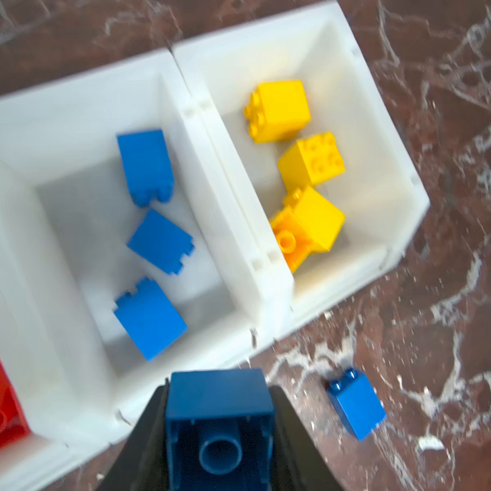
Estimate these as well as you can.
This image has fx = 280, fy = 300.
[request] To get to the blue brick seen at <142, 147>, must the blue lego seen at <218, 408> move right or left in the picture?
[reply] left
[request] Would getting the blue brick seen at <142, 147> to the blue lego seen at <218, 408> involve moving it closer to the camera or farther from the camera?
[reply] closer
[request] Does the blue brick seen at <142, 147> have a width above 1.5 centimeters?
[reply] yep
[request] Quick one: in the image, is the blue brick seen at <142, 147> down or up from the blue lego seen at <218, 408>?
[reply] up
